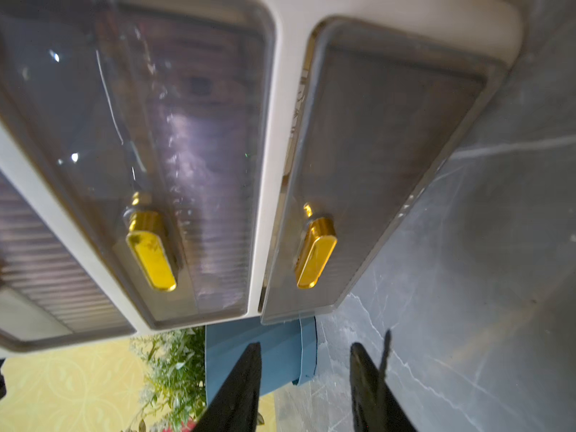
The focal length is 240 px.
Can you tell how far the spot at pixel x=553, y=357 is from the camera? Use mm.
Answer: 76
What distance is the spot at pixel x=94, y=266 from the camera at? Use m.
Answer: 0.114
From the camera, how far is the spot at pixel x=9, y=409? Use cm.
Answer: 57.8
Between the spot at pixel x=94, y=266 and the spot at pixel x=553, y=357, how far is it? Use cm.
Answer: 18.0
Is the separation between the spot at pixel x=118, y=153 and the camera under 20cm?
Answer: Yes.
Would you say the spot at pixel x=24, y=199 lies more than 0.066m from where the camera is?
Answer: Yes.
